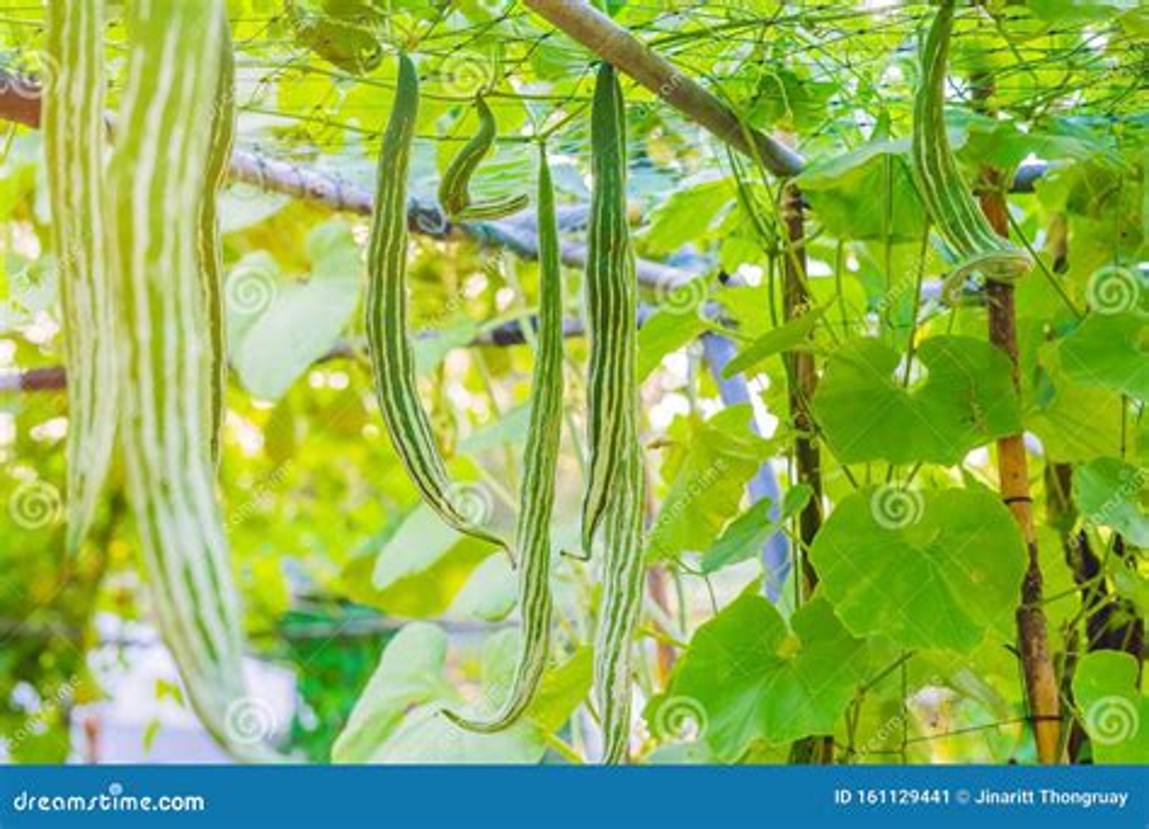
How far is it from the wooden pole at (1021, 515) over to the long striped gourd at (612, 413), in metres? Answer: 0.81 m
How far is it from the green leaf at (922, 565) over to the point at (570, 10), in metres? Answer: 0.75 m
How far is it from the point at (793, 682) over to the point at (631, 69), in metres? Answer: 0.74 m
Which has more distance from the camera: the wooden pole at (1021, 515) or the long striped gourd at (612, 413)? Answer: The wooden pole
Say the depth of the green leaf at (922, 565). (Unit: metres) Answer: 2.32 m
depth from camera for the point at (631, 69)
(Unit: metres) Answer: 1.93 m
